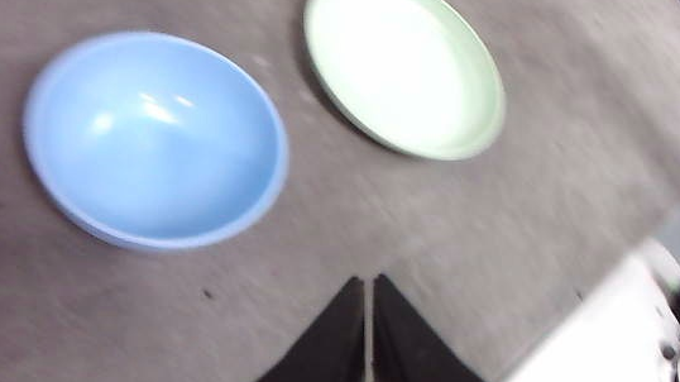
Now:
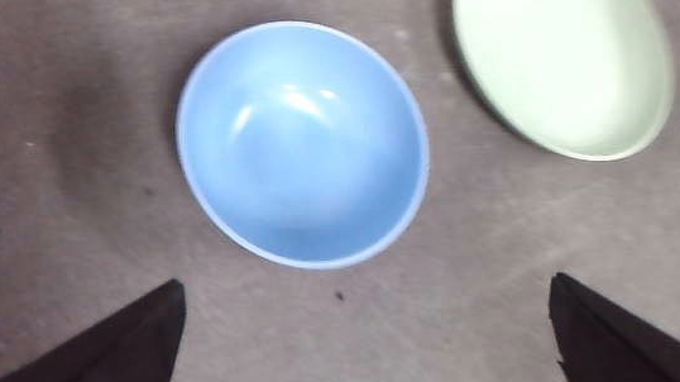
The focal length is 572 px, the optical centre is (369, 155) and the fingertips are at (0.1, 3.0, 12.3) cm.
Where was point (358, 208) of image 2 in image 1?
[220, 202]
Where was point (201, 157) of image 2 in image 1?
[54, 156]
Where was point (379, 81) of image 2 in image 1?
[236, 86]
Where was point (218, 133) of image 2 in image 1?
[72, 138]
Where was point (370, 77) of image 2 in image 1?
[227, 84]
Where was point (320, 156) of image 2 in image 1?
[179, 160]
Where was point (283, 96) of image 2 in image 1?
[139, 107]
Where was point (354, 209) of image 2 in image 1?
[216, 204]
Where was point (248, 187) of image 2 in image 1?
[103, 185]
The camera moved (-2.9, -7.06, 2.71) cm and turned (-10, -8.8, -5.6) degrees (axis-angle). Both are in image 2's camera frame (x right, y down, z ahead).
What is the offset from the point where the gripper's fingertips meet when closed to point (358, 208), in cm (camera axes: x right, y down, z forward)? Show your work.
Match in image 1: (220, 202)
Lens distortion: small
Corrected for the turn = (220, 202) rotated by (10, 8.8, 5.6) degrees = (312, 92)
Shift in y = 92 - 208 = -116 px
Pixels from centre = 92 - 155 = -63 px
Depth = (focal length · move down - pixels from centre · move ahead) / shift = (572 · (-7.06) - (-63) · 2.71) / (-116) = (-4038.32 - (-170.73)) / (-116) = -3867.59 / (-116) = 33.3 cm
Right of the camera = (x - centre x) · depth / focal length = (358 - 369) · 33.3 / 572 = -0.6 cm
Down from the camera = (y - centre y) · depth / focal length = (208 - 155) · 33.3 / 572 = 3.1 cm
From the fingertips = (right, down, depth) - fingertips = (-0.6, 3.1, 33.3) - (0.1, 3.0, 12.3) = (-0.7, 0.1, 21.0) cm
Would closing now pinch that exact spot? no
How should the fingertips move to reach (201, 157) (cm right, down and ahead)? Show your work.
Match in image 1: (54, 156)
Lens distortion: small
Corrected for the turn = (54, 156) rotated by (10, 8.8, 5.6) degrees = (162, 33)
Shift in y = 33 - 157 = -124 px
Pixels from centre = 33 - 155 = -122 px
Depth = (focal length · move down - pixels from centre · move ahead) / shift = (572 · (-7.06) - (-122) · 2.71) / (-124) = (-4038.32 - (-330.62)) / (-124) = -3707.7 / (-124) = 29.9 cm
Right of the camera = (x - centre x) · depth / focal length = (201 - 369) · 29.9 / 572 = -8.8 cm
Down from the camera = (y - centre y) · depth / focal length = (157 - 155) · 29.9 / 572 = 0.1 cm
From the fingertips = (right, down, depth) - fingertips = (-8.8, 0.1, 29.9) - (0.1, 3.0, 12.3) = (-8.9, -2.9, 17.6) cm
Would closing now pinch that exact spot? no
